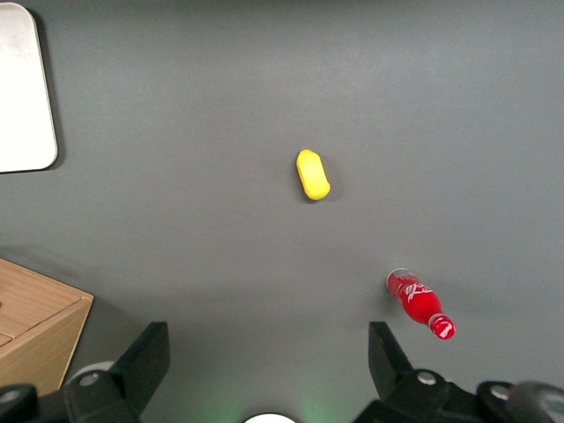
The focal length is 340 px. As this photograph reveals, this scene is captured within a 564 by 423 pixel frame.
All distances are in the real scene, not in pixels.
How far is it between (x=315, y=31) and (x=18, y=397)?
594mm

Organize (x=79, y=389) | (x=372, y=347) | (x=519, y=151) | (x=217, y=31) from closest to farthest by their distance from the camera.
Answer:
1. (x=79, y=389)
2. (x=372, y=347)
3. (x=217, y=31)
4. (x=519, y=151)

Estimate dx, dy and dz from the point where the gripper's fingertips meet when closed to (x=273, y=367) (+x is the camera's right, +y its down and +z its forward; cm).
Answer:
(-1.4, 24.2, 48.8)

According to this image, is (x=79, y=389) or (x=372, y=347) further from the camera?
(x=372, y=347)

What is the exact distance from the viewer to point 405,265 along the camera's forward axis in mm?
618

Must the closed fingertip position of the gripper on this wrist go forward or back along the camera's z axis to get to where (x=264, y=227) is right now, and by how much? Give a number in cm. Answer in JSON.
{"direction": "forward", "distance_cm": 44.9}

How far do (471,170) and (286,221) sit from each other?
33.8cm

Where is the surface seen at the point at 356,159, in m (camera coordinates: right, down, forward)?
(0.122, -0.092, 0.588)

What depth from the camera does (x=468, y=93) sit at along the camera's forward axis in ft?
1.884

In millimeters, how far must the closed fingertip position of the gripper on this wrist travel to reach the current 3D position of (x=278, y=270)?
464

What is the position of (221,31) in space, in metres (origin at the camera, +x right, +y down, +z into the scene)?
(-0.106, -0.297, 0.554)

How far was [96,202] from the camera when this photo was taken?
593mm

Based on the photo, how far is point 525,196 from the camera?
60.2 centimetres

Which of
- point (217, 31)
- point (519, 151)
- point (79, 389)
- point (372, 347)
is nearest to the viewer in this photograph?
point (79, 389)

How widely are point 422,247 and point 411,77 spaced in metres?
0.295

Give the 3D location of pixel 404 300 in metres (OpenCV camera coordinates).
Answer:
(0.182, 0.136, 0.523)

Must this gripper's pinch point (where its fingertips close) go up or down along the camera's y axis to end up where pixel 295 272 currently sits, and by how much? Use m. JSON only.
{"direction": "down", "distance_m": 0.057}

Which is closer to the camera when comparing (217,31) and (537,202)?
(217,31)

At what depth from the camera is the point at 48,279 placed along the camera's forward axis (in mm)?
605

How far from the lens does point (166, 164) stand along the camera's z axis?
0.585 meters

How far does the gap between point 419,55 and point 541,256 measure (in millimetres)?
427

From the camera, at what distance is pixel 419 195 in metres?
0.599

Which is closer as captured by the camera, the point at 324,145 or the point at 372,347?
the point at 372,347

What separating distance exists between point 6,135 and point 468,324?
892mm

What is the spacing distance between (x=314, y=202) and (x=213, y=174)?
0.181 metres

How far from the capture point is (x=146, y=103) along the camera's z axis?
0.569 metres

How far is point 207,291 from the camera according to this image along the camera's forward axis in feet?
2.032
